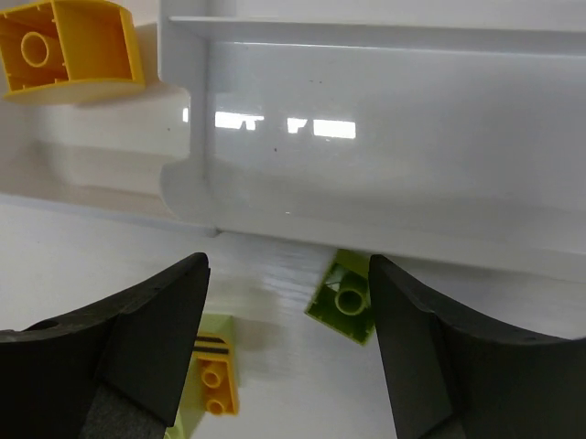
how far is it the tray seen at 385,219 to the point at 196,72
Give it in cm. 10.9
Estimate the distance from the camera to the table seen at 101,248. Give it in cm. 21.2
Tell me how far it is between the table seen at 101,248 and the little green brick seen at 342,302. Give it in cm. 14.8
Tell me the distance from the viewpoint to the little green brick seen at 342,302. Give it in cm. 16.2
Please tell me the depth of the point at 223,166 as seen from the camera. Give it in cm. 17.9
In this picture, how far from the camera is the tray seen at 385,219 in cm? 16.7
